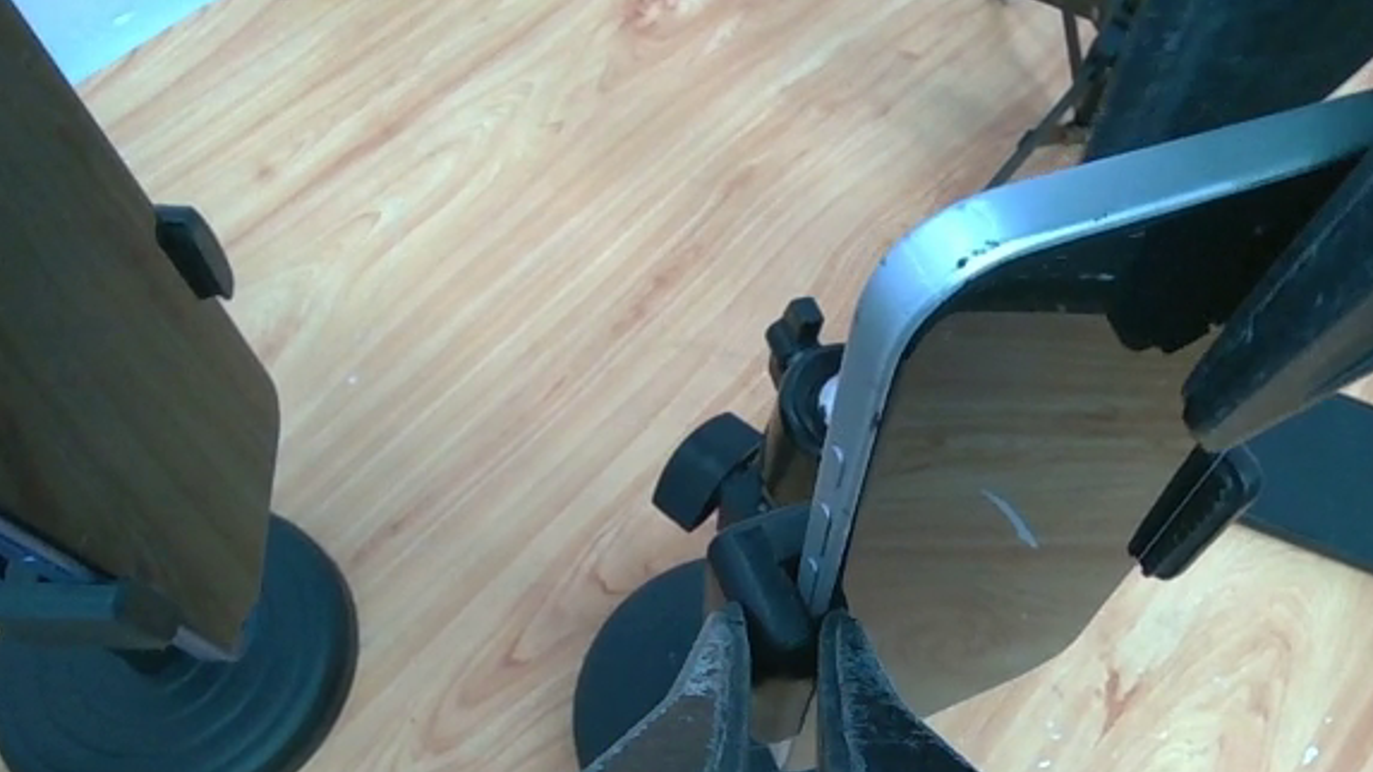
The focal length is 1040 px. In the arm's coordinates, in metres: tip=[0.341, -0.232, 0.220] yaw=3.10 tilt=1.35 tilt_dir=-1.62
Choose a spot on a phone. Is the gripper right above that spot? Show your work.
Phone: pixel (8, 368)
Spot straight below the gripper: (790, 637)
Gap right in the image ≈ -0.111 m
Gap up in the image ≈ 0.030 m
Image right, in the arm's axes = (cos(yaw), sin(yaw)) = (cos(3.10), sin(3.10)) = (-0.999, 0.042)
Image up, in the arm's axes = (-sin(yaw), cos(yaw)) = (-0.042, -0.999)
Move = gap right × image right + gap up × image up = -0.111 × (-0.999, 0.042) + 0.030 × (-0.042, -0.999) = (0.110, -0.035) m
New position = tip + move = (0.341, -0.232) + (0.110, -0.035) = (0.451, -0.267) m
Distance to move = √(0.110² + (-0.035)²) = 0.115 m
Lined up (within 0.02 m)? 0.115 ≥ 0.02, so no
